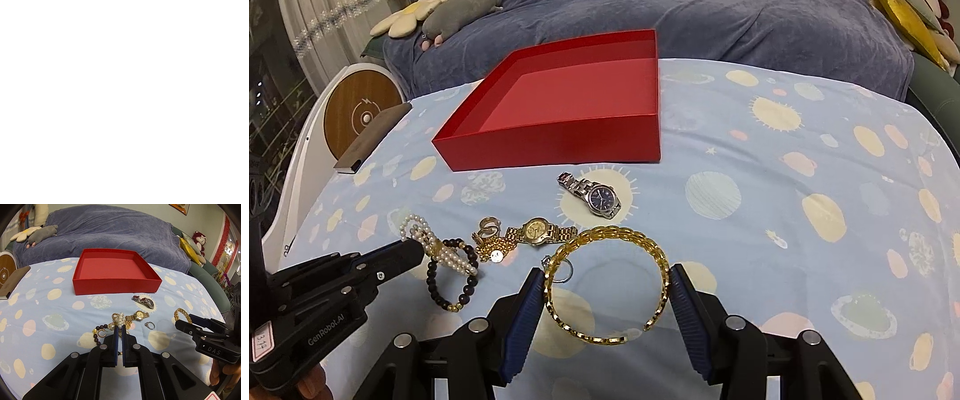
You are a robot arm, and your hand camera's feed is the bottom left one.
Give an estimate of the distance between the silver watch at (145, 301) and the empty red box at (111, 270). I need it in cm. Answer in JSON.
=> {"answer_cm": 17.7}
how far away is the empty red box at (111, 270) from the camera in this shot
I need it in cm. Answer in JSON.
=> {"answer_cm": 32.3}
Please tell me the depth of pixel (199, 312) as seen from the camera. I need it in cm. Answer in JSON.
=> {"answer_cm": 27.7}
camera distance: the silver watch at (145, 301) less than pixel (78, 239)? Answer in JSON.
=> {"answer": true}
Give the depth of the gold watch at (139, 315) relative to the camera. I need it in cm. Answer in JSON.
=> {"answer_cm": 20.4}
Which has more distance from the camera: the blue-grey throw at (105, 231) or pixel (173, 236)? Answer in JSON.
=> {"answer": "pixel (173, 236)"}
